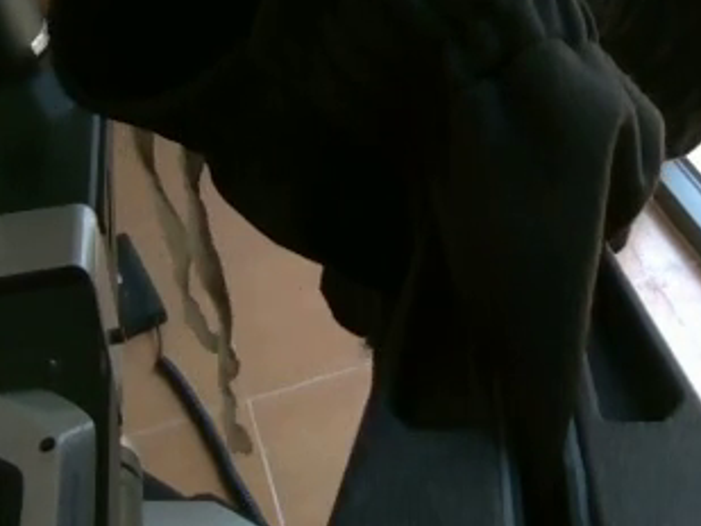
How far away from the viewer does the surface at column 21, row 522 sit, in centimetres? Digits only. 36.3
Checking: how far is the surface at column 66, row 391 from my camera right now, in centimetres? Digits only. 42.1
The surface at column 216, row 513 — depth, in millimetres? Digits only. 922
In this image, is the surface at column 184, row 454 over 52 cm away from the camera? yes
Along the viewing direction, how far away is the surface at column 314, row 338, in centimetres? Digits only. 133.6
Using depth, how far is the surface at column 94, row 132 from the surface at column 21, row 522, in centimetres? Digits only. 25.3
